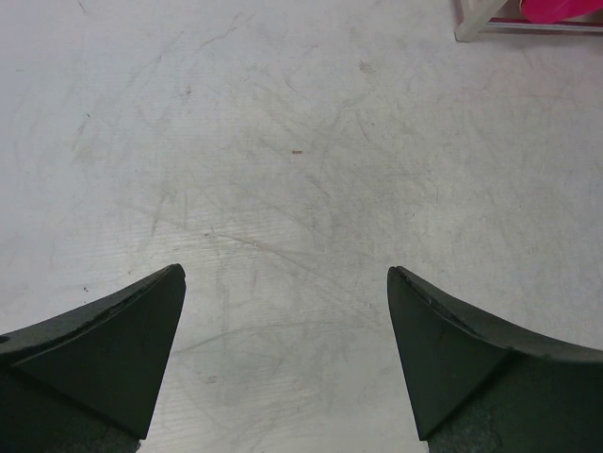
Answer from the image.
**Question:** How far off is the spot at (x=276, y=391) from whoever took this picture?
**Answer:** 338 millimetres

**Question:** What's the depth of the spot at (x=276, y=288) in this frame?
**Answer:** 353 millimetres

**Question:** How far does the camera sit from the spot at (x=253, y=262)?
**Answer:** 353 millimetres

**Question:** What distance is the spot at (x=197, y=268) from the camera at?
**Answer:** 342 millimetres

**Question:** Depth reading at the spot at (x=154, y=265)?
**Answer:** 336 millimetres

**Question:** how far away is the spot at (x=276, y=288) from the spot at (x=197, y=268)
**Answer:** 76 millimetres

